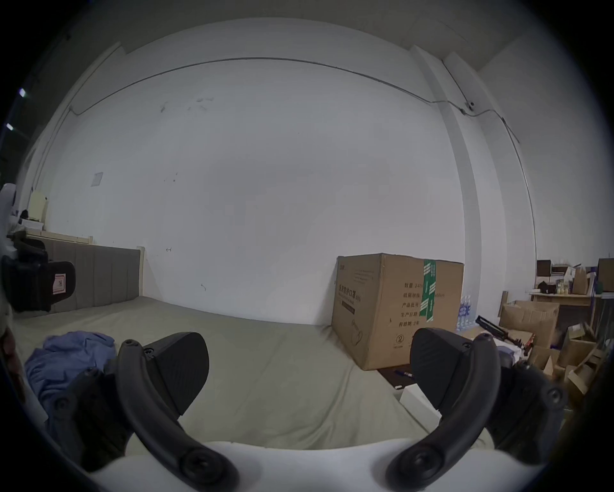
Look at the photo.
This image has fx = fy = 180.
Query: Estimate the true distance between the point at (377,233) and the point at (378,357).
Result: Taking depth into account, the point at (377,233) and the point at (378,357) are 91 centimeters apart.
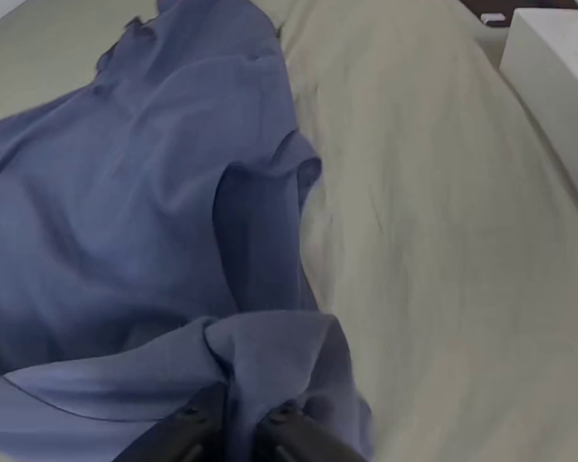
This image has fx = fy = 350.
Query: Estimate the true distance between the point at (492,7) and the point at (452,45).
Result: Taking depth into account, the point at (492,7) and the point at (452,45) are 11 centimeters apart.
